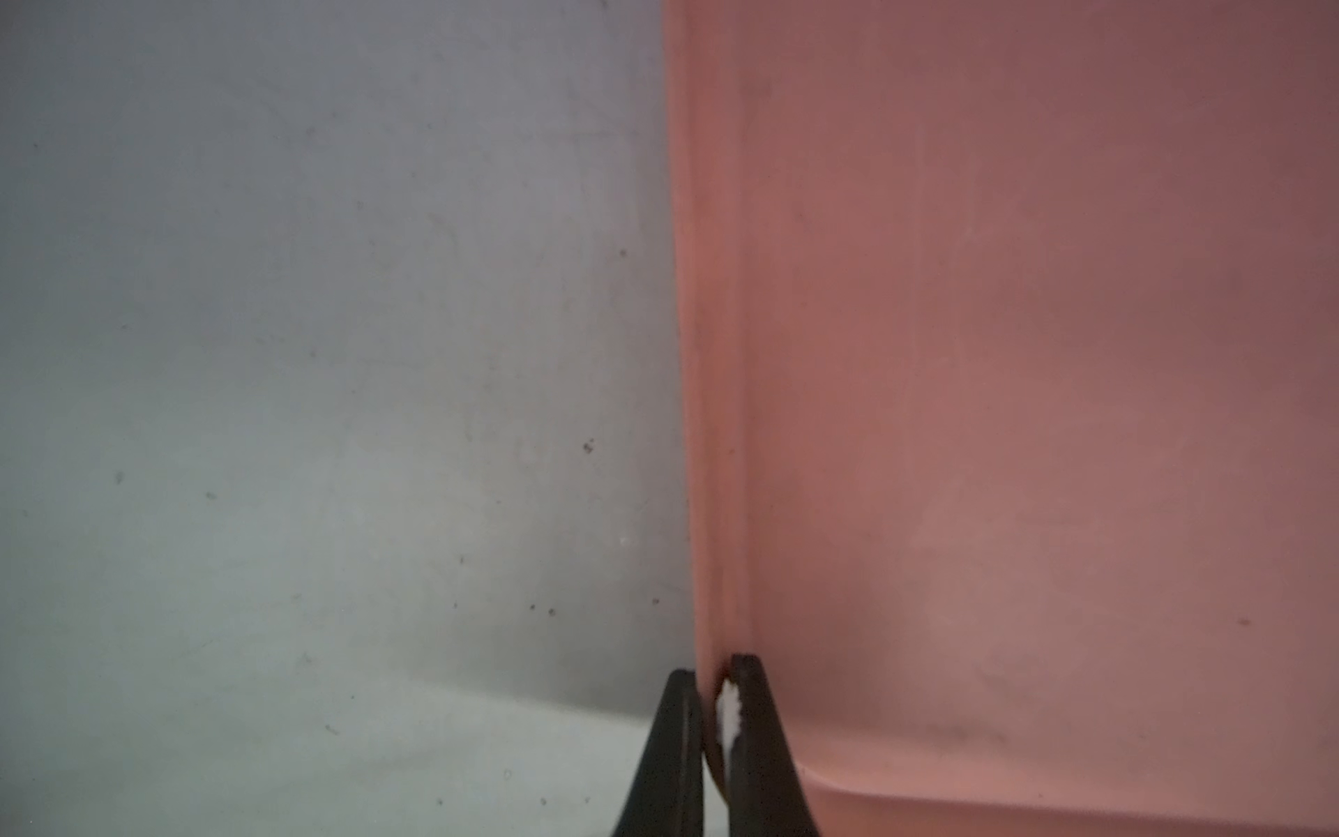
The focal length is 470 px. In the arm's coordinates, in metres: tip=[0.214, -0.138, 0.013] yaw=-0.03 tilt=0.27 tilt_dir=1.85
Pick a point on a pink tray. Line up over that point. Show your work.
Pink tray: at (1006, 210)
Going straight down, the gripper lands at: (687, 662)
Gap right in the picture ≈ 0.052 m
Gap up in the picture ≈ 0.084 m
Picture right, in the arm's axes = (cos(yaw), sin(yaw)) = (cos(-0.03), sin(-0.03)) = (1.000, -0.030)
Picture up, in the arm's axes = (-sin(yaw), cos(yaw)) = (0.030, 1.000)
Move = gap right · picture right + gap up · picture up = 0.052 · (1.000, -0.030) + 0.084 · (0.030, 1.000) = (0.055, 0.082) m
New position = tip + move = (0.214, -0.138) + (0.055, 0.082) = (0.269, -0.056) m
Distance to move = √(0.055² + 0.082²) = 0.099 m
Already lined up (within 0.02 m)? 0.099 ≥ 0.02, so no
